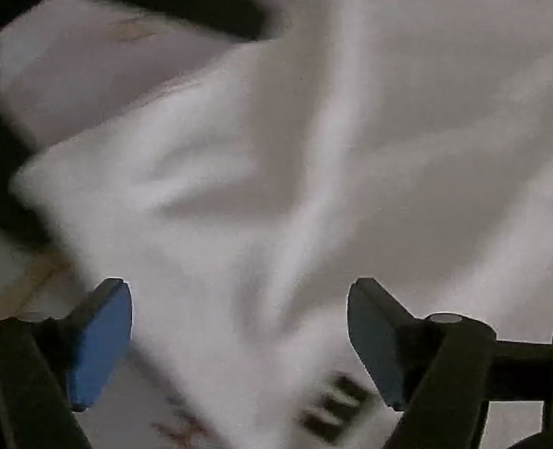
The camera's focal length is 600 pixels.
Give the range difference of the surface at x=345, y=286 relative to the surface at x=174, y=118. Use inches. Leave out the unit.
-1.5
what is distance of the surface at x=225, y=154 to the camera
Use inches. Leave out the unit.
10.1
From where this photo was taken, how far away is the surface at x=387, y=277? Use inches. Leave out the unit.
9.0
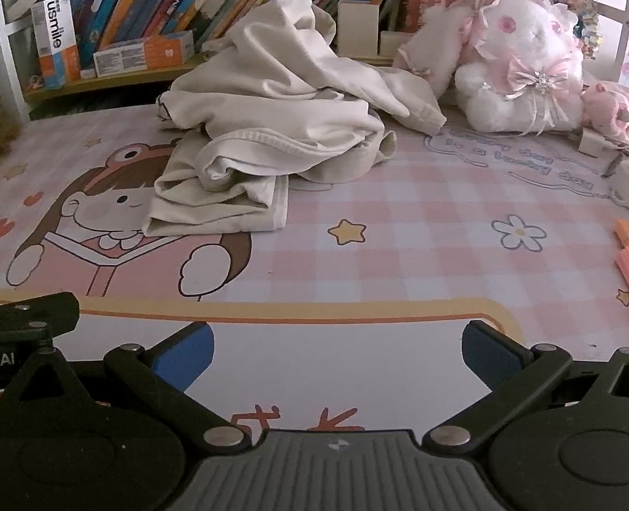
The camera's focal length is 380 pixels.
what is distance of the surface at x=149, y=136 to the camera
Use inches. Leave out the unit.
15.0
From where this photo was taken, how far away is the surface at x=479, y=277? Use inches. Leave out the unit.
8.8
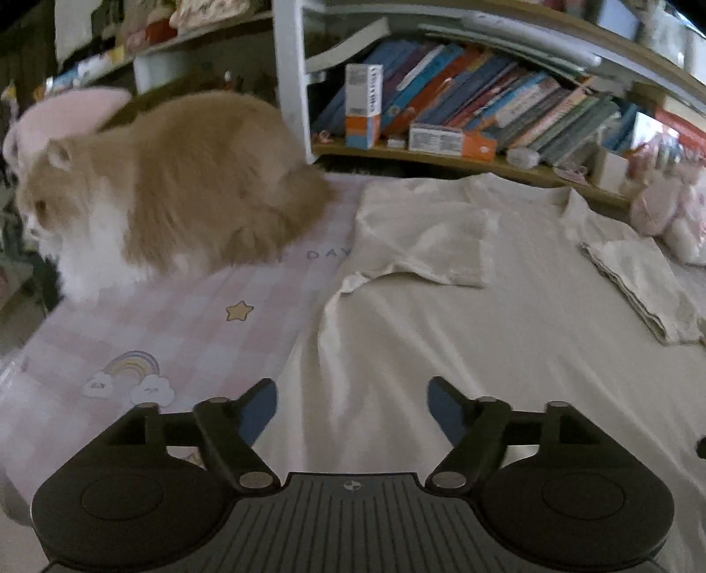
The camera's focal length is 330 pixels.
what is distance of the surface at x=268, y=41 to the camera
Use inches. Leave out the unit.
22.2
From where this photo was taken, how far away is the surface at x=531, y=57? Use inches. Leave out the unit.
13.5
